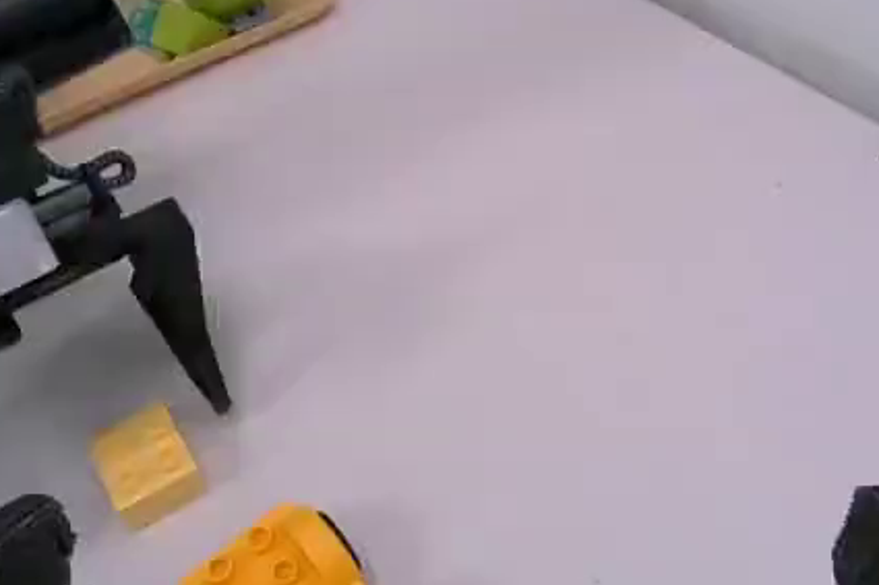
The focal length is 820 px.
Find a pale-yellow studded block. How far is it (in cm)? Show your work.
Location: (145, 466)
Edge pixels: (122, 423), (169, 513)
Size in the image = √((169 - 122)² + (513 - 423)²) = 102 px
Physical size ≈ 4.0 cm
Distance = focal length · physical size / size in the image = 820 · 4.0 / 102 = 32.2 cm
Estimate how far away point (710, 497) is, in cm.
31.3
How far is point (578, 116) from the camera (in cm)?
48.0
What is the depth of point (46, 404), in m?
0.351
